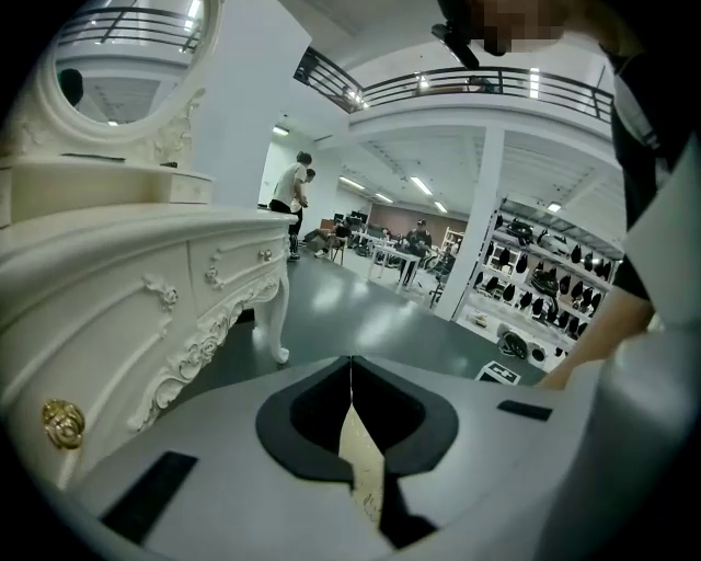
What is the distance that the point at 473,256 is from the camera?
1.516 meters

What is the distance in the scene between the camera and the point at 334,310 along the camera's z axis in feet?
4.906

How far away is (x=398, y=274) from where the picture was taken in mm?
4555

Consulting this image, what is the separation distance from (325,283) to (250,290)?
5.746 feet

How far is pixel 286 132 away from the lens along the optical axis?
7.463 feet

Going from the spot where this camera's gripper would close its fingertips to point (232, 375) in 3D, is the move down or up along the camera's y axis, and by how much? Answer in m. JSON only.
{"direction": "down", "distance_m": 0.425}

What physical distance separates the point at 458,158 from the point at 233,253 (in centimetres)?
380.1

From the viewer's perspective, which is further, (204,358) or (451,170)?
(451,170)

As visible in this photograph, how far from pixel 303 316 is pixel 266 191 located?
3098mm

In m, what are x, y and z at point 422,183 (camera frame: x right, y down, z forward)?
(1.774, -2.355, 3.584)

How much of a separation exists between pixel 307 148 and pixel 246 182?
360.1cm

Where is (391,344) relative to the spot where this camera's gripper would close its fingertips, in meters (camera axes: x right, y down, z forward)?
(0.307, 0.454, 1.091)

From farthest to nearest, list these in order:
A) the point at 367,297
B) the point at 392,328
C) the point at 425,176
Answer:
the point at 425,176, the point at 367,297, the point at 392,328

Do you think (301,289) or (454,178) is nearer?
(301,289)

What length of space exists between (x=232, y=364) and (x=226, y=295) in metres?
0.726

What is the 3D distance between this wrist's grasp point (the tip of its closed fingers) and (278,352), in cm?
81.8

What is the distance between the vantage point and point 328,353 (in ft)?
3.221

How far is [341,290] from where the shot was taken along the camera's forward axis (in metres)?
1.970

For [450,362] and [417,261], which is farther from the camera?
[417,261]

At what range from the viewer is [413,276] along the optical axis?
339.7cm

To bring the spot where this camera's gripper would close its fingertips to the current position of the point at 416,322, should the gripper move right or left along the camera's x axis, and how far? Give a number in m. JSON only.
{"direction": "right", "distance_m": 0.678}

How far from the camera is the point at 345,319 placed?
4.587ft

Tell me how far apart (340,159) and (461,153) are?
298.5 centimetres

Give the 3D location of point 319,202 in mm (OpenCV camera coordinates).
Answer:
(-802, -1976, 4016)

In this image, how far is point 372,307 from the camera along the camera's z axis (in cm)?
174.4

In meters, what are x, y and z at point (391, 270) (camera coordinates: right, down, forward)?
(1.228, -0.255, 4.852)

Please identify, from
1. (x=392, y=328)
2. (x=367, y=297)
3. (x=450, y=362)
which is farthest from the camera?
(x=367, y=297)
